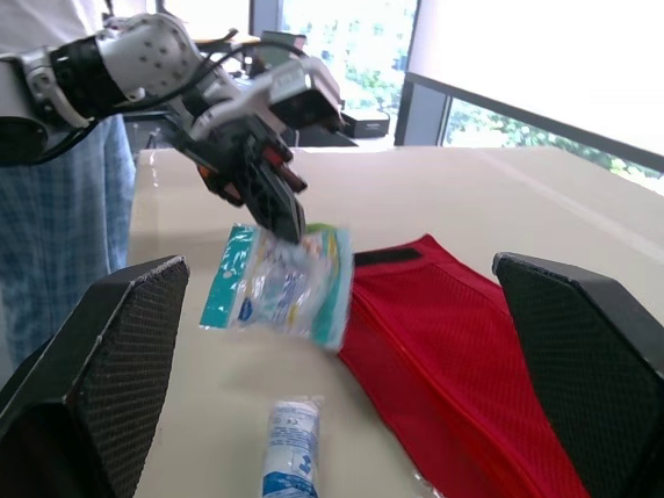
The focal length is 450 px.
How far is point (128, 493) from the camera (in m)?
0.068
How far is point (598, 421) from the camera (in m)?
0.068
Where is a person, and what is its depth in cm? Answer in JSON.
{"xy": [49, 235], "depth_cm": 75.6}
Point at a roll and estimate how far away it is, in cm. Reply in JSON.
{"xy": [290, 461], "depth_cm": 22.8}
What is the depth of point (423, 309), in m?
0.373
